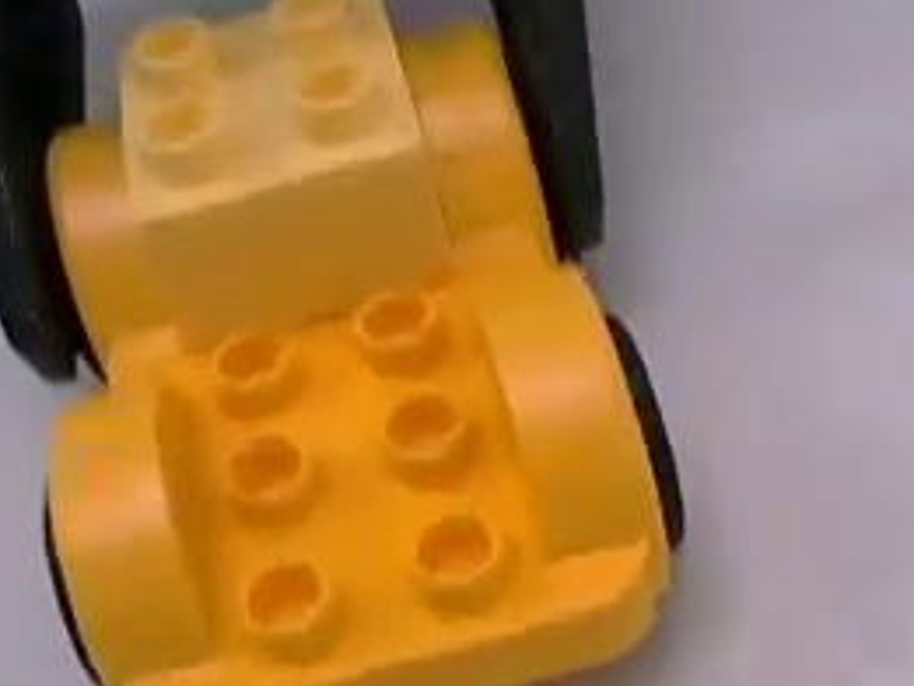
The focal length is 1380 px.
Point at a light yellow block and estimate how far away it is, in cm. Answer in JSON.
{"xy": [281, 169], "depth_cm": 14.1}
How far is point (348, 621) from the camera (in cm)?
12.8
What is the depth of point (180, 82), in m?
0.15
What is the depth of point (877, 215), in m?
0.18
